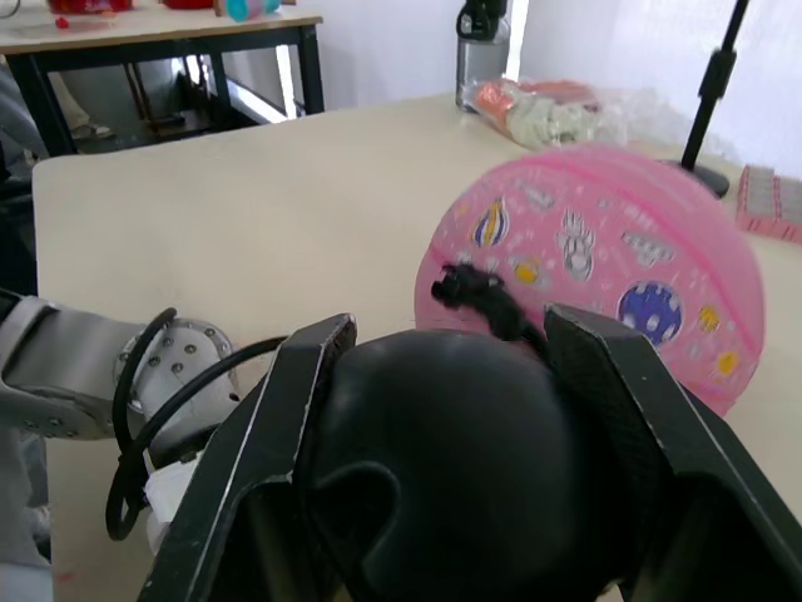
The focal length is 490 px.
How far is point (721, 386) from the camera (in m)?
0.211
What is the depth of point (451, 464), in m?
0.061
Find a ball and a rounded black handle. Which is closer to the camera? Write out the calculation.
Ball: pixel (600, 251), depth ≈ 19.9 cm
Rounded black handle: pixel (440, 463), depth ≈ 6.2 cm
Depths: 6.2 < 19.9
Closer to the camera: rounded black handle
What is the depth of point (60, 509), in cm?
27.4
